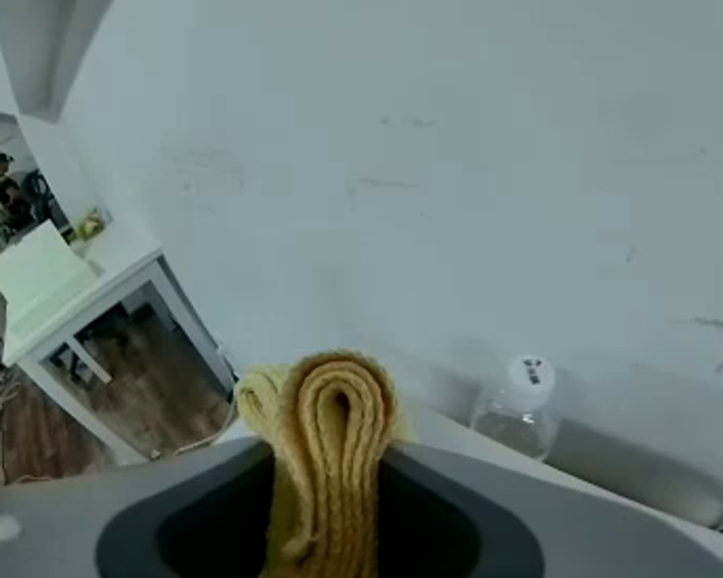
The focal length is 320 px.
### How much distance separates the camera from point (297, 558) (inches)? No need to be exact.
~3 in

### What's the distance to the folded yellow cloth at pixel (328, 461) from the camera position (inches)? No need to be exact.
~3 in

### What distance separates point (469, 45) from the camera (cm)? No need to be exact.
~16 cm

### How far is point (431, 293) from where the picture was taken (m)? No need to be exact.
~0.29 m

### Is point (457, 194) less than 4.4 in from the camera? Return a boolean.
False

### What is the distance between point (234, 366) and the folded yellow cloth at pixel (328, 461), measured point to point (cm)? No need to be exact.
~128 cm

